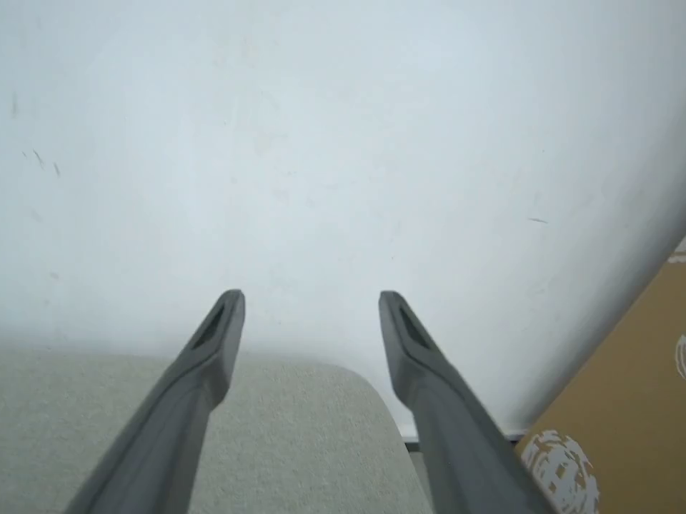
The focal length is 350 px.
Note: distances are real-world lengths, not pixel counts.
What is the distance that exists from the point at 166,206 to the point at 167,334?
0.704 feet

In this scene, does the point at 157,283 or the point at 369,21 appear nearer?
the point at 369,21

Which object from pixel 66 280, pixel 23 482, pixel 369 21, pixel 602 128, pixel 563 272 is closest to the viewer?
pixel 23 482

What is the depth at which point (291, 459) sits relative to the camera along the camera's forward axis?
1.183ft

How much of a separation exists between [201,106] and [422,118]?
26.6 cm

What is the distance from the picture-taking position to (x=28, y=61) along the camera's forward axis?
0.323m

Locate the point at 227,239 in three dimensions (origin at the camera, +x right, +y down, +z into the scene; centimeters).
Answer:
(-15.7, -2.4, 47.1)

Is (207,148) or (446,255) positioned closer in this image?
(207,148)

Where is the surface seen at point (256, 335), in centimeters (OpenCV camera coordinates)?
(-14.2, 12.9, 56.8)

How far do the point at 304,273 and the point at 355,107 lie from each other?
0.241 m

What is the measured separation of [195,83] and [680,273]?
0.720m

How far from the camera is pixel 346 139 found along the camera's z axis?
441mm

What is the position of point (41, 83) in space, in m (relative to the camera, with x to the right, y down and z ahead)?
(-0.316, -0.183, 0.335)

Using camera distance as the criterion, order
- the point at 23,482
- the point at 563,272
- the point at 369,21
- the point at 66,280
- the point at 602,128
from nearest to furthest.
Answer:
the point at 23,482
the point at 369,21
the point at 66,280
the point at 602,128
the point at 563,272

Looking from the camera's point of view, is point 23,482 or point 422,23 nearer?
point 23,482

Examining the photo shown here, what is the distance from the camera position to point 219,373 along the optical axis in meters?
0.084

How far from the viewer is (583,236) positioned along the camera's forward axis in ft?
2.017

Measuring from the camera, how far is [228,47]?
1.187 feet

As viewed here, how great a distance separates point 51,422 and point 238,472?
191 millimetres

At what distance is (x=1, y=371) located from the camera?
356 mm

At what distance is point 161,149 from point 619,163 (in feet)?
2.130

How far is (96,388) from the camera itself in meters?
0.368

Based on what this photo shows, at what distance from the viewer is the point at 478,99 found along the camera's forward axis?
45.2 centimetres
